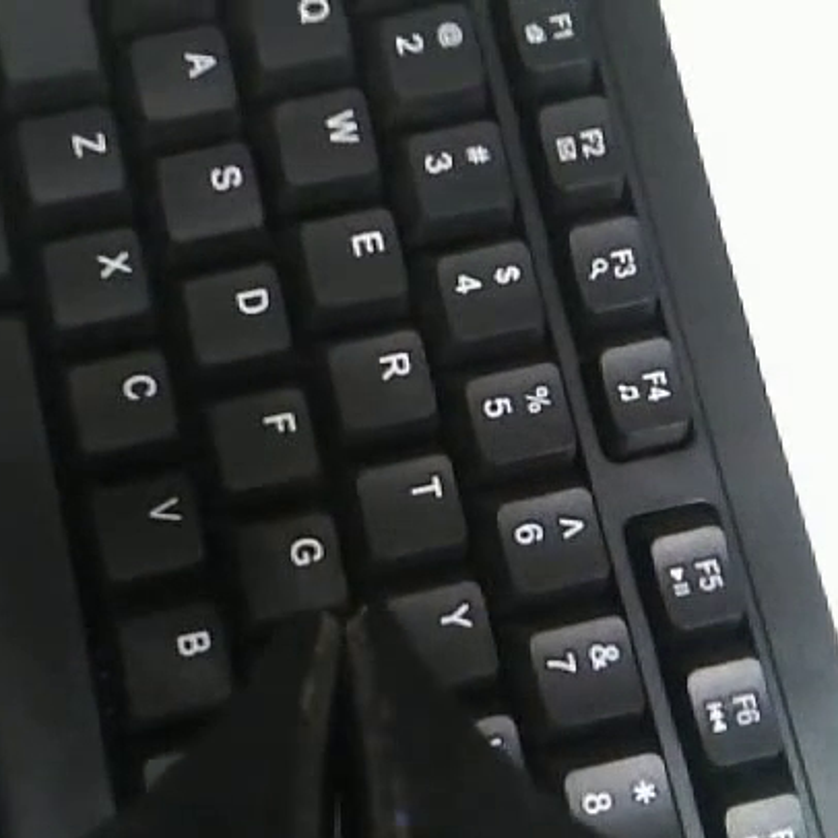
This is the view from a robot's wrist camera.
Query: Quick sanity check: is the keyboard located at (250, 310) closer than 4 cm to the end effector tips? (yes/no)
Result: No.
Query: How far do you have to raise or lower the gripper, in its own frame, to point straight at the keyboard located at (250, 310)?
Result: 4.1 cm up.
